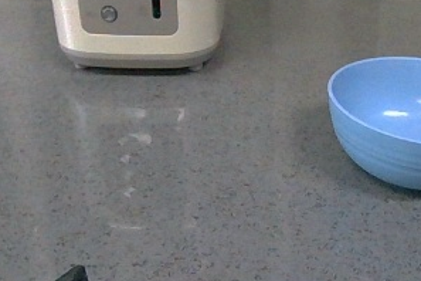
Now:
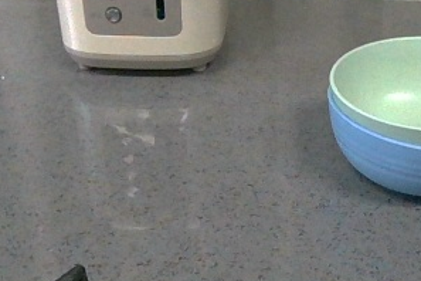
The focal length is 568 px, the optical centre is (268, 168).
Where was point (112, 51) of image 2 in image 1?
[108, 50]
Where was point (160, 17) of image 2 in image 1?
[156, 16]
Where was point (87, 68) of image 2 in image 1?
[82, 68]
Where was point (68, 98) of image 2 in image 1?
[64, 98]
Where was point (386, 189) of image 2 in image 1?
[385, 184]
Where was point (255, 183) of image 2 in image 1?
[252, 183]
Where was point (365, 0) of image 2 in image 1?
out of view
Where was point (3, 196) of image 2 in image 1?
out of view
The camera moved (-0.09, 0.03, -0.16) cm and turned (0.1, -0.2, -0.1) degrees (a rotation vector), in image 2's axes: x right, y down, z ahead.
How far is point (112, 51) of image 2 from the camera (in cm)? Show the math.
In image 1: (108, 50)
Lens distortion: small
With the camera's turn undone = (108, 50) rotated by (-0.1, 0.2, 0.1) degrees = (110, 51)
Shift in x = 110 - 112 = -2 px, too small to triangulate
Estimated depth ≈ 50.3 cm
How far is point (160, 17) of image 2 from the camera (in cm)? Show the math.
In image 1: (156, 16)
Lens distortion: small
With the camera's turn undone = (156, 16) rotated by (-0.1, 0.2, 0.1) degrees = (158, 17)
Shift in x = 158 - 160 = -2 px, too small to triangulate
Estimated depth ≈ 48.6 cm
